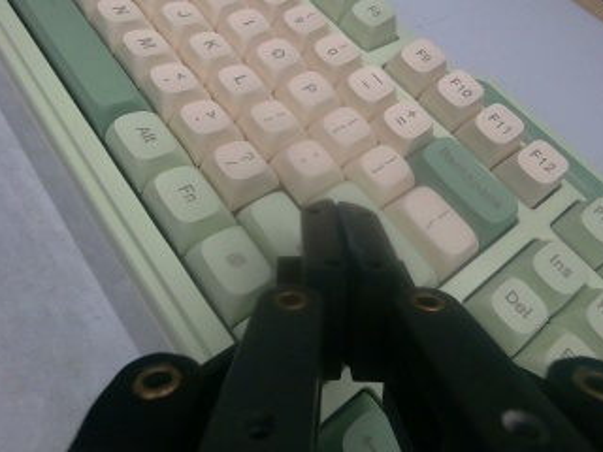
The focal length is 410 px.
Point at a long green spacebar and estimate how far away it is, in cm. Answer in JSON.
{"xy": [106, 95], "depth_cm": 12.3}
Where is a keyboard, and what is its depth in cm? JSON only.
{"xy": [230, 110], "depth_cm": 13.2}
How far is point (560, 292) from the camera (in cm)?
11.4
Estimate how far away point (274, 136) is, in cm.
12.6
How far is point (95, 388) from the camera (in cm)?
10.8
